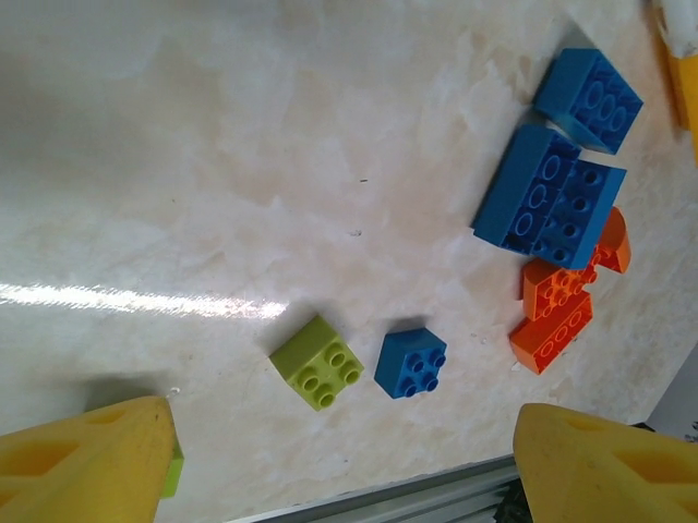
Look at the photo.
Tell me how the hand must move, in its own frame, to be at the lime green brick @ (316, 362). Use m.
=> The TCP reaches the lime green brick @ (316, 362) after a tool-frame translation of 0.013 meters left, 0.053 meters down and 0.086 meters forward.
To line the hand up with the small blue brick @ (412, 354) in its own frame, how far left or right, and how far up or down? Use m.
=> The gripper should go 0.037 meters right and 0.073 meters down.
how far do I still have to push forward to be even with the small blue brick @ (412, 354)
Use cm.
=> The small blue brick @ (412, 354): 11.8 centimeters.
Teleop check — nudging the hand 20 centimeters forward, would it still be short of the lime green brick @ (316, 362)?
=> nope
